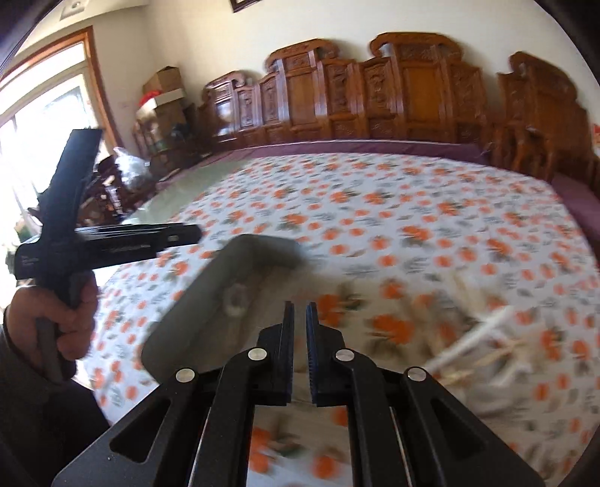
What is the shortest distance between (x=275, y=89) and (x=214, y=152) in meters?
0.795

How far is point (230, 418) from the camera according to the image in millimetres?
49

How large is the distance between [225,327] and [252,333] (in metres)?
0.037

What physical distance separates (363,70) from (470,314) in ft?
4.260

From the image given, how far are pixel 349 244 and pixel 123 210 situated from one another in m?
1.517

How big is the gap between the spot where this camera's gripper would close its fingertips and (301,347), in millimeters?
105

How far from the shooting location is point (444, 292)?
0.726ft

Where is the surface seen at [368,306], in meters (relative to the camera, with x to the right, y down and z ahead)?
(0.075, 0.057, 0.236)

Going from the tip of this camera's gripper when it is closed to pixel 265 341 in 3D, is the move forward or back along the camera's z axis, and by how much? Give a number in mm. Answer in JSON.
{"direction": "back", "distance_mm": 42}

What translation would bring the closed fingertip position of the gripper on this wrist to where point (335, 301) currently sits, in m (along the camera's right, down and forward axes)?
(0.040, 0.018, 0.123)

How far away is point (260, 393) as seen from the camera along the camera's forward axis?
6.4 centimetres

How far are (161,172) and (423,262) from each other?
6.156 feet

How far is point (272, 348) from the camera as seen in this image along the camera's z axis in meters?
0.082

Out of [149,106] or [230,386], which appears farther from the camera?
[149,106]

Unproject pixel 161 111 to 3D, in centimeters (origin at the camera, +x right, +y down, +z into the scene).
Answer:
(-115.8, -118.7, 141.7)

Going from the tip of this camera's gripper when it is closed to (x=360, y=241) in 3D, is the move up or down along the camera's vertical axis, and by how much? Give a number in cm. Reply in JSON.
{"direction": "up", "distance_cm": 5.3}

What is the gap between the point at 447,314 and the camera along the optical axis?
201mm

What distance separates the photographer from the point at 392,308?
0.745 feet

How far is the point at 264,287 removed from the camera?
0.289 metres

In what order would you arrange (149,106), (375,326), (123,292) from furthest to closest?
1. (149,106)
2. (123,292)
3. (375,326)

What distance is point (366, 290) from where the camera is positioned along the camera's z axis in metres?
0.252

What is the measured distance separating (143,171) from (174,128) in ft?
1.401

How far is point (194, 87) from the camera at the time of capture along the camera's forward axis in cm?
151.8

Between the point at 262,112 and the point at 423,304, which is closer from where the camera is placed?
the point at 423,304

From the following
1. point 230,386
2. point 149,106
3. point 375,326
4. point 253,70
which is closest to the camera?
point 230,386

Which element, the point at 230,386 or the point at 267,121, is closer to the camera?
the point at 230,386

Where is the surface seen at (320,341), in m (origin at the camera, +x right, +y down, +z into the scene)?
(0.009, 0.036, 0.088)
